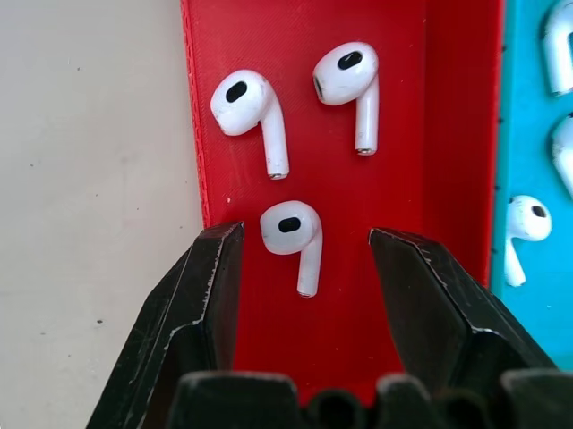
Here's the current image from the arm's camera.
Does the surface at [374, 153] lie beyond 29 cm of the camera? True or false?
false
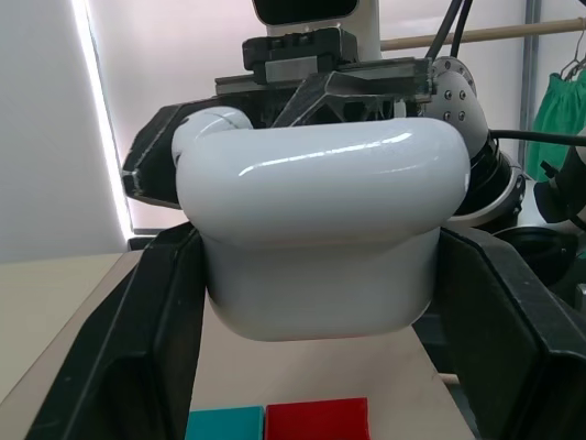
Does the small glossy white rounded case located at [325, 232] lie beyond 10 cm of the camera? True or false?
false
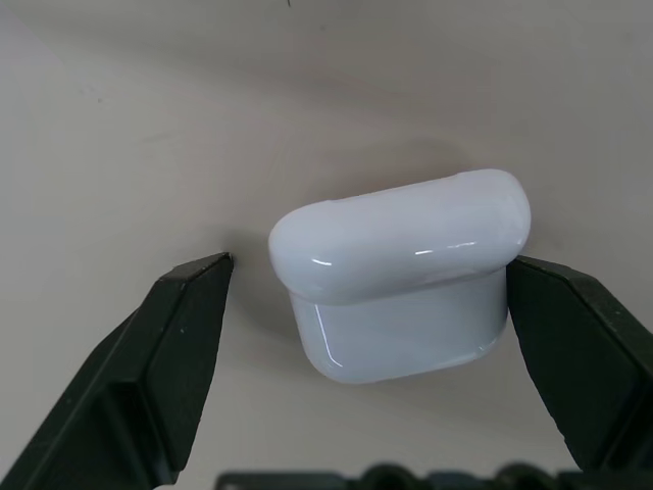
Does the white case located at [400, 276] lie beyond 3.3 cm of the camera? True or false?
true
